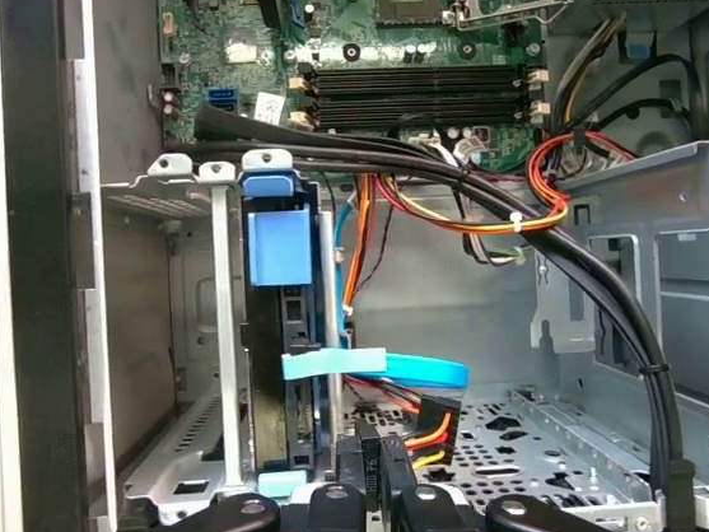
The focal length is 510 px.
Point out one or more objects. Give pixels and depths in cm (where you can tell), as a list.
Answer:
- disk (275, 379): 18.2 cm
- light blue flat cable (374, 365)
- black connector (374, 435)

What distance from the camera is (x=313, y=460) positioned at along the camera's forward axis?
0.181 meters

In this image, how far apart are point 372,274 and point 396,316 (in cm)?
3.4

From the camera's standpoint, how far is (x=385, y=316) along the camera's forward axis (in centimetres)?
34.1

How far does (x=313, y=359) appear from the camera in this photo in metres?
0.171

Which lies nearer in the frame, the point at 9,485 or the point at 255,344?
the point at 255,344

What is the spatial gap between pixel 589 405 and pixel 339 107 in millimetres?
234

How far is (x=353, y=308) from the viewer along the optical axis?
340mm

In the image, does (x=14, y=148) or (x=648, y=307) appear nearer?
(x=14, y=148)

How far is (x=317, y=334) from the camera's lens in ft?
0.629

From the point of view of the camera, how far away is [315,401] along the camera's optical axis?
188 millimetres

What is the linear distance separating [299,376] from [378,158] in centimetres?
12.7

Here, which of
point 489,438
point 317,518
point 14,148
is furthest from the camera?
point 489,438

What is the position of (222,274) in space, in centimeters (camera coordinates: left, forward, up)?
(4.8, 18.0, -0.3)

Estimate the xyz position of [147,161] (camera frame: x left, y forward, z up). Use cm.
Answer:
(11.8, 28.0, 5.9)

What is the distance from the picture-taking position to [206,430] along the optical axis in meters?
0.247

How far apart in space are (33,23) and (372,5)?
21.9 cm

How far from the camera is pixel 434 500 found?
10.9 cm
